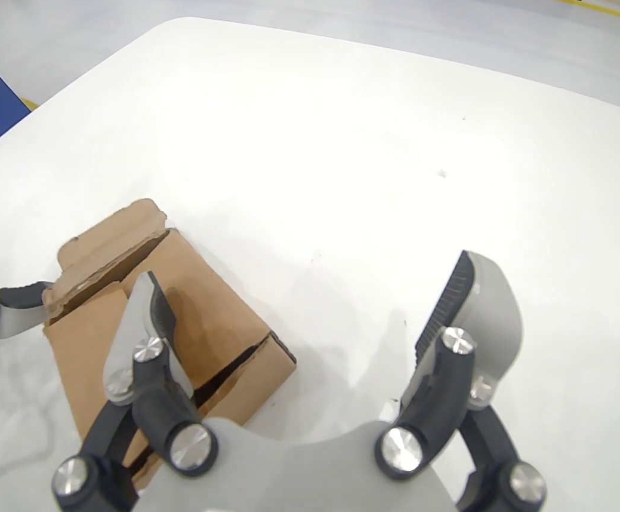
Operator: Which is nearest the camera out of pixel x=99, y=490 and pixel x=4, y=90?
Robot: Pixel x=99, y=490
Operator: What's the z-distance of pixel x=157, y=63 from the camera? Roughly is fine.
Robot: 392 millimeters
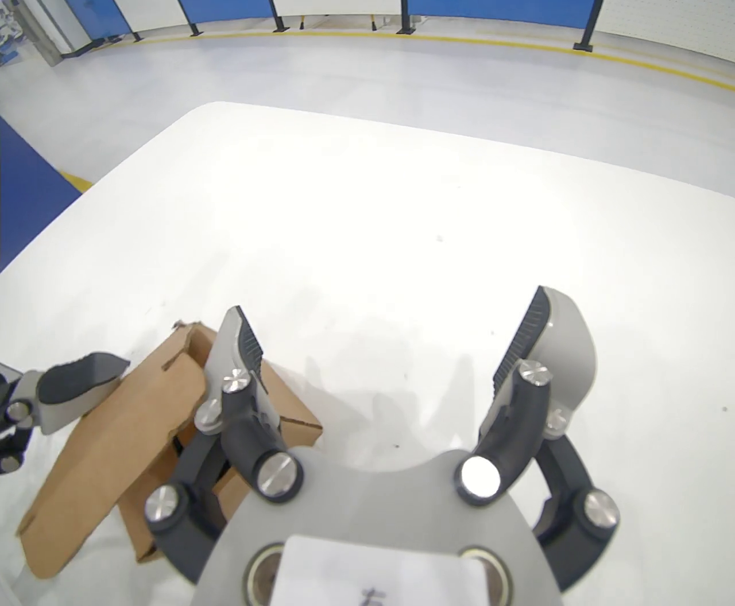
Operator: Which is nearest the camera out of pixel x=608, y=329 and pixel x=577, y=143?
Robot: Pixel x=608, y=329
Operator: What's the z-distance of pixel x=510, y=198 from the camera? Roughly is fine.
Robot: 300 millimeters
